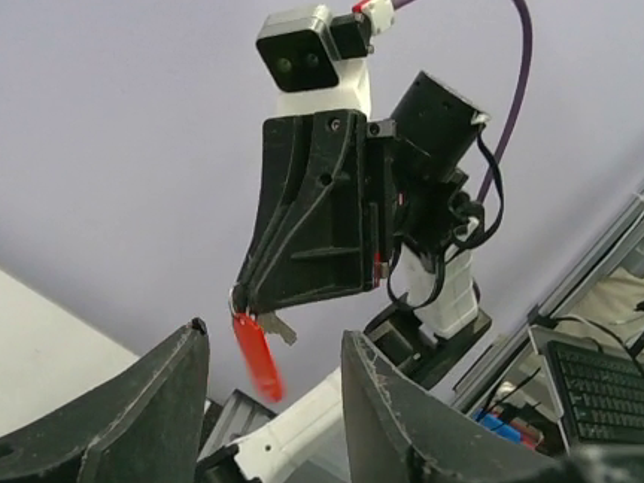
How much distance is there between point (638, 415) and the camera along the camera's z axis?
80.3 cm

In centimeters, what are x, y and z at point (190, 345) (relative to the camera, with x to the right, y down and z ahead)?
(-2.9, 2.3, 12.7)

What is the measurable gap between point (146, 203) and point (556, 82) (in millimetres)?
582

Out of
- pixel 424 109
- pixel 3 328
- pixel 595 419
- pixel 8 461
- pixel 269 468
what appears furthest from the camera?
pixel 3 328

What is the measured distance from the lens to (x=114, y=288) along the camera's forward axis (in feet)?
3.04

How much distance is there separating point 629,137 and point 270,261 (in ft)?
2.06

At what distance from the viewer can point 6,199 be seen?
0.91m

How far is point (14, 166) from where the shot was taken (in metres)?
0.89

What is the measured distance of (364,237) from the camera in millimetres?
322

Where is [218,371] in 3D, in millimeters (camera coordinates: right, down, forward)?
(-171, 214, 946)

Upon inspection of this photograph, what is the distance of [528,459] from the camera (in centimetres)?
6.8

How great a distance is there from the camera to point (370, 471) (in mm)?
87

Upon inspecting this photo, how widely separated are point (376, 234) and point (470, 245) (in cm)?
14.9

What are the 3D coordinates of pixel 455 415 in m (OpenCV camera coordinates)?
(0.021, 0.027, 0.091)

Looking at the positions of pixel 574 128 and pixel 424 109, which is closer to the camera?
pixel 424 109

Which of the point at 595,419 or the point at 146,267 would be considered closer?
the point at 595,419

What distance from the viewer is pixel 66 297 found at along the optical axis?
0.94 m

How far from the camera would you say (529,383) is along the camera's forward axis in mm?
880

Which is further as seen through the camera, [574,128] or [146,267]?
[146,267]

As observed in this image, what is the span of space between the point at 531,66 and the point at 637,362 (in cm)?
37.2

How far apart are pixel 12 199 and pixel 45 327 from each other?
0.22m

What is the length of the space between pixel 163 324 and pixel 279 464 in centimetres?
39.1

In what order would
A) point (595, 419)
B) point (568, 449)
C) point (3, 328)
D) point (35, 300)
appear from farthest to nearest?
1. point (35, 300)
2. point (3, 328)
3. point (595, 419)
4. point (568, 449)
